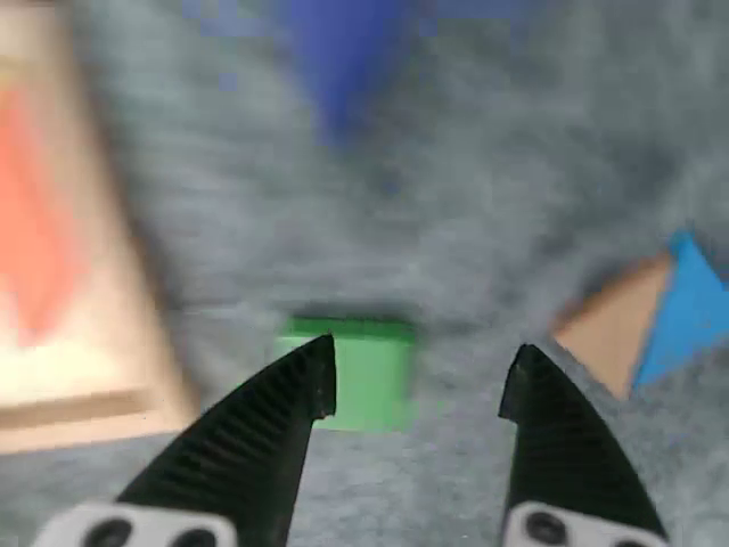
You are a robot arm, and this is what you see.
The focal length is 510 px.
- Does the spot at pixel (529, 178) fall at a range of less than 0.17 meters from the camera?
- Yep
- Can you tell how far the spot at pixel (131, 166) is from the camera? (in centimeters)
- 12.8 centimeters
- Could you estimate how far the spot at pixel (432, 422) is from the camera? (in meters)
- 0.167 meters
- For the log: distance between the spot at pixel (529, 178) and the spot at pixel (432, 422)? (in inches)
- 3.3 inches
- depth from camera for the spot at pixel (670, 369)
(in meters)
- 0.155 meters
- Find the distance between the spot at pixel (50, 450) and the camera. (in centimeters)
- 17.6 centimeters
